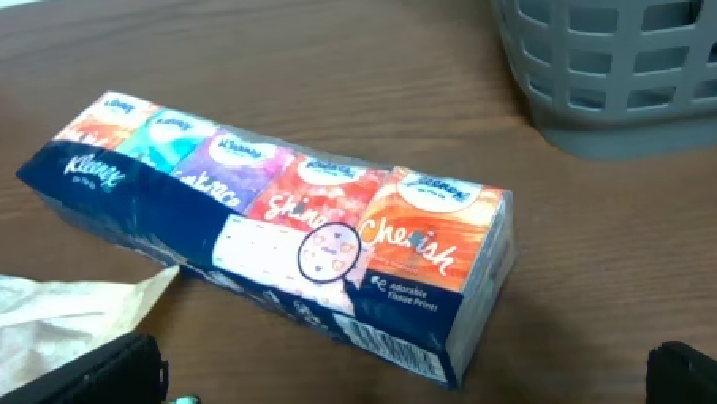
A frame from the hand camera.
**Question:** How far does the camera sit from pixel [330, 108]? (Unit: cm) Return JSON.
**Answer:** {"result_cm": 36.5}

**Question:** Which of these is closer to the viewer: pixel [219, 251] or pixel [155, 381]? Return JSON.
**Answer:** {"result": "pixel [155, 381]"}

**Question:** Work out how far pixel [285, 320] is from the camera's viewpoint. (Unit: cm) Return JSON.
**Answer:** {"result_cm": 26.2}

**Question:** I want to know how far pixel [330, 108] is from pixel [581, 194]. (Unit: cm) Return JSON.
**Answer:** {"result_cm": 18.1}

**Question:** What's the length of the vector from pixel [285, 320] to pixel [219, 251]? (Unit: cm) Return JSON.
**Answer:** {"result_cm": 5.3}

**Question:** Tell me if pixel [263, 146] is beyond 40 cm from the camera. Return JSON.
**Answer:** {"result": false}

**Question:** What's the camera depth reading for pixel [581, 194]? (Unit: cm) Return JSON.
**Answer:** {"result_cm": 26.8}

